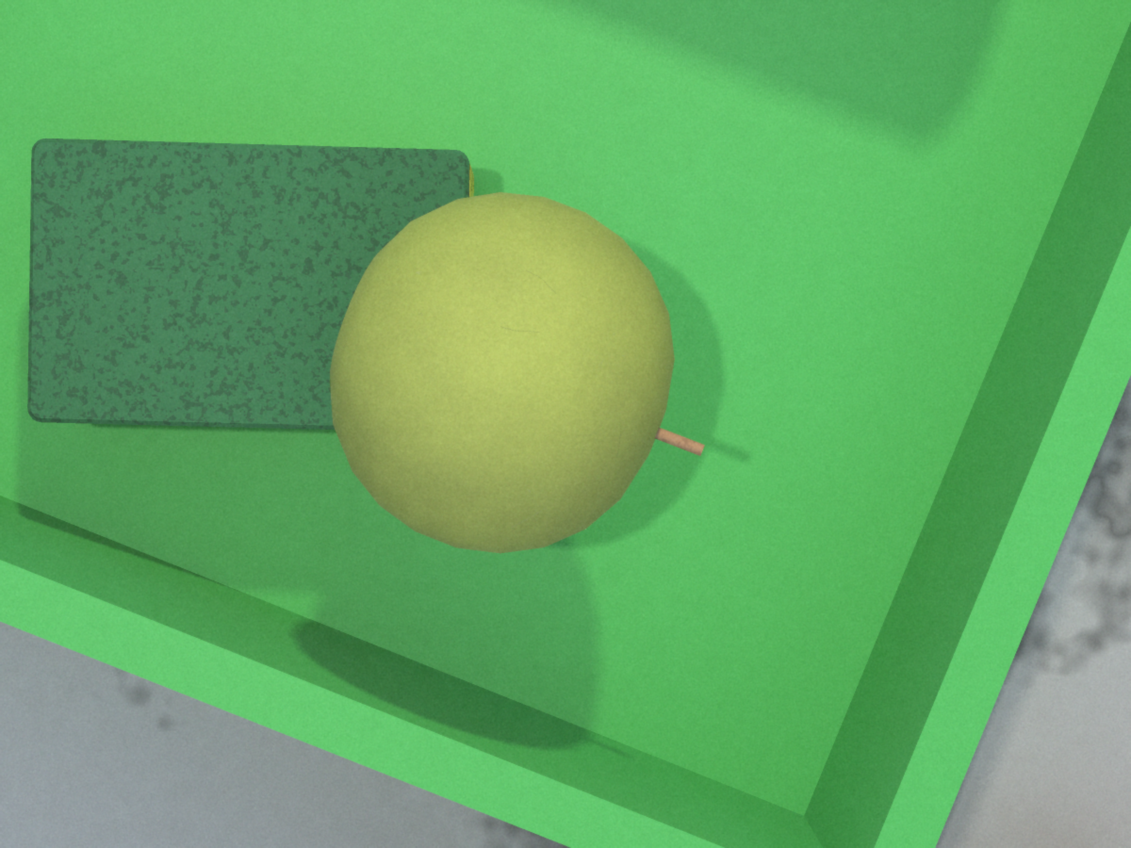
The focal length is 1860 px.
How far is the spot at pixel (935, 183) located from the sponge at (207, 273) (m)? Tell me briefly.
approx 0.181 m

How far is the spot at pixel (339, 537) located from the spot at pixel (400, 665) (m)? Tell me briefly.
approx 0.037 m

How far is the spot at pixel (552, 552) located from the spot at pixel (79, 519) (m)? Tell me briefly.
approx 0.119 m

